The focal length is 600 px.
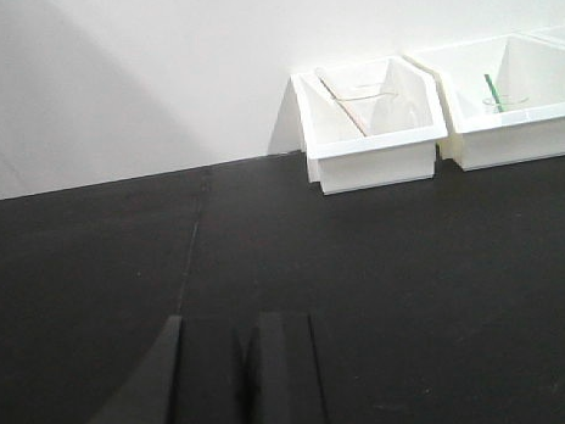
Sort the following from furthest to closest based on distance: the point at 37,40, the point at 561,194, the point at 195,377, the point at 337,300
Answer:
the point at 37,40 > the point at 561,194 > the point at 337,300 > the point at 195,377

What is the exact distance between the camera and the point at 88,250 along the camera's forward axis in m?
0.669

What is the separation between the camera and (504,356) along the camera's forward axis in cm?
39.6

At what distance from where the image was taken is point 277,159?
34.18 inches

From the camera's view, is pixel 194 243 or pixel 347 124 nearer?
pixel 194 243

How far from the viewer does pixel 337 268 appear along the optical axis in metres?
0.538

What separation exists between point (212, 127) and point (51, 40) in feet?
0.833

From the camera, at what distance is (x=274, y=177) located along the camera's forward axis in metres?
0.794

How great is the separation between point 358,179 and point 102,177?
1.353 feet

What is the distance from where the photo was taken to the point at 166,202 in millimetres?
769

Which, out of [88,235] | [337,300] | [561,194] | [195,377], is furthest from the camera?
[88,235]

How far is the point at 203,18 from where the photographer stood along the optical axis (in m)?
0.823

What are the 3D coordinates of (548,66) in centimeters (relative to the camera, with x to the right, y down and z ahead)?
(31.3, -17.2, 73.3)

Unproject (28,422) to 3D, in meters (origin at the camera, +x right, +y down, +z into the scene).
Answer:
(-0.173, 0.143, 0.404)

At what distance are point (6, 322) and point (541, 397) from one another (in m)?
0.442

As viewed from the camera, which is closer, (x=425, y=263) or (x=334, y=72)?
(x=425, y=263)

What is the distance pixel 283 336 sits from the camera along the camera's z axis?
0.108 m

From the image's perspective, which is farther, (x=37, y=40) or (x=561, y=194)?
(x=37, y=40)

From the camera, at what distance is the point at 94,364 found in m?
0.457

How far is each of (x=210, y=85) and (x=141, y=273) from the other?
36.0 centimetres

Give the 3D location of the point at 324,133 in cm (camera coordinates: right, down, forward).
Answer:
(4.9, -9.2, 70.3)

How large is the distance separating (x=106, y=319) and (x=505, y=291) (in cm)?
32.6

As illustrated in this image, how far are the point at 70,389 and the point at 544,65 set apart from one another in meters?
0.636
